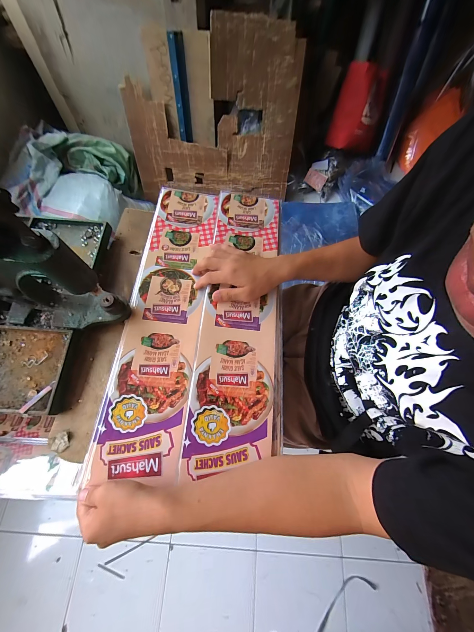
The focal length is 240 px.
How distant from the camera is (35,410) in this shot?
360 millimetres

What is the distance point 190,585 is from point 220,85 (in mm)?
2092

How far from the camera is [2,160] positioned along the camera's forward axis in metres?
1.386

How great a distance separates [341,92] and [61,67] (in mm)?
1475

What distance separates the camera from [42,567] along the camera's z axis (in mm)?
880

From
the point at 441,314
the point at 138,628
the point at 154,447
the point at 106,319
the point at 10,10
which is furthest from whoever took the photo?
the point at 10,10

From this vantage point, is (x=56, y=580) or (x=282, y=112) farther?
(x=282, y=112)

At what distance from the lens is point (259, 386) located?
382mm

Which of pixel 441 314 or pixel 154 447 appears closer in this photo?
pixel 441 314

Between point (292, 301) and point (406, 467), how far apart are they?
0.338m

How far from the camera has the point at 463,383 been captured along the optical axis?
0.714ft

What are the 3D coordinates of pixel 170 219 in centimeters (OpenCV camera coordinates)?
(-14.5, -20.9, 51.3)

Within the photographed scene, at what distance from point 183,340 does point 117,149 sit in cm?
138.7

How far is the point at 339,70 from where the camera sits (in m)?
1.320

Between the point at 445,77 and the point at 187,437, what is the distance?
2624mm

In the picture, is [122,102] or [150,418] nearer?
[150,418]

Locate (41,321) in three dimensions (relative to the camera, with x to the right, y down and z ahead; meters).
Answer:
(-0.338, 0.010, 0.409)

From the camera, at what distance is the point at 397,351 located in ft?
0.968

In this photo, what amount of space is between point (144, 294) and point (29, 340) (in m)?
0.199

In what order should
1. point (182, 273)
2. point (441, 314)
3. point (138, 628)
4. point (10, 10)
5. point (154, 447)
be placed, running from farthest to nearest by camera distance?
point (10, 10)
point (138, 628)
point (182, 273)
point (154, 447)
point (441, 314)

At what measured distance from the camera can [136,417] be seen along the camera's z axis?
0.373 m

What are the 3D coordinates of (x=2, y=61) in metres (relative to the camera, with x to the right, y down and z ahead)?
(-1.118, -1.210, 1.128)

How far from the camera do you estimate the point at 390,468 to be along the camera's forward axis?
26.3 centimetres
